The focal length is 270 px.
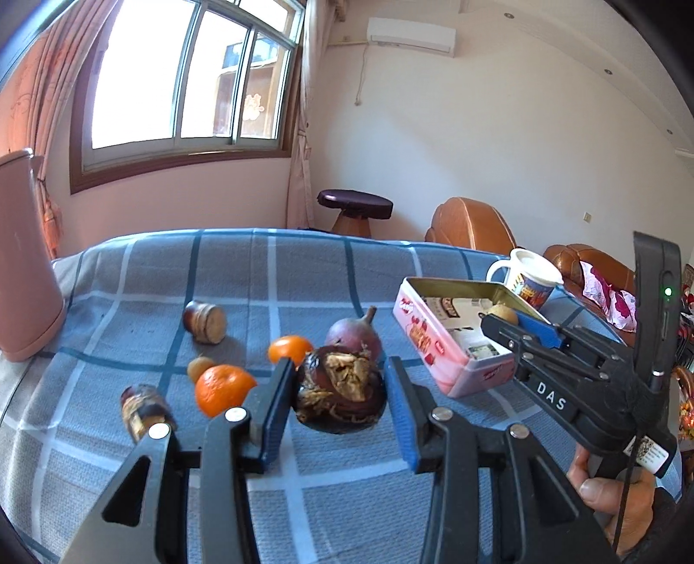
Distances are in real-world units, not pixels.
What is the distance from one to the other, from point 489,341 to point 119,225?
129.9cm

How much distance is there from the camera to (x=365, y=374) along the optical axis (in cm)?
10.7

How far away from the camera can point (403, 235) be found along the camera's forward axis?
2.480m

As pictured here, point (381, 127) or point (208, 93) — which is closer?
point (208, 93)

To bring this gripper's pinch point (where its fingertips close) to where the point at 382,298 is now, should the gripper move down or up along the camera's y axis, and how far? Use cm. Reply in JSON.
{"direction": "up", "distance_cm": 3.3}

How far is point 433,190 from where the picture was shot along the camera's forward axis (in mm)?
2193

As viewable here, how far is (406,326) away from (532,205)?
2576mm

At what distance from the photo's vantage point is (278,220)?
2226 mm

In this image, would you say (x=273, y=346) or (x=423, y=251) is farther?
(x=423, y=251)

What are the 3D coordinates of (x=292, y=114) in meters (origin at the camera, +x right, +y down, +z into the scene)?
(-0.392, -1.545, 1.843)

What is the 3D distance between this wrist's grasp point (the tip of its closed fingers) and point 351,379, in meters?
0.026

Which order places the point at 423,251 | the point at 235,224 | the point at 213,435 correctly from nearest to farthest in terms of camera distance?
1. the point at 213,435
2. the point at 423,251
3. the point at 235,224

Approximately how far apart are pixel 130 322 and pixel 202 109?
59.58 inches

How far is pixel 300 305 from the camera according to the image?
12.47 inches

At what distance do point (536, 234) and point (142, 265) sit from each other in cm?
288.7

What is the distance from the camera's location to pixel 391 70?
1.722m

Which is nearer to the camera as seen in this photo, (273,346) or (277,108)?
(273,346)

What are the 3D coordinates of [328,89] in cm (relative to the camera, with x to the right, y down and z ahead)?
(-10.0, -195.1, 193.8)

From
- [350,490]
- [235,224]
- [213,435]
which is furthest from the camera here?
[235,224]

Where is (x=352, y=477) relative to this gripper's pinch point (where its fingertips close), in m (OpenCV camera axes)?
(0.009, 0.088, 0.020)

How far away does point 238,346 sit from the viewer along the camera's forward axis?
246 millimetres

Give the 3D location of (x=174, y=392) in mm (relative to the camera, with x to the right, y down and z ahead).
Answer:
(-139, 80, 182)

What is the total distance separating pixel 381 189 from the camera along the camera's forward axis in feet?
7.626

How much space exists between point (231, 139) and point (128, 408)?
1.799m

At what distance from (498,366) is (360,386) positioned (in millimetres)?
186

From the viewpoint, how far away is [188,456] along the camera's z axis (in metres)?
0.061

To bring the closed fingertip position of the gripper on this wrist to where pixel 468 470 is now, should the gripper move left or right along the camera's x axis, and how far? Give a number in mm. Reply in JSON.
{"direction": "right", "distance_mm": 33}
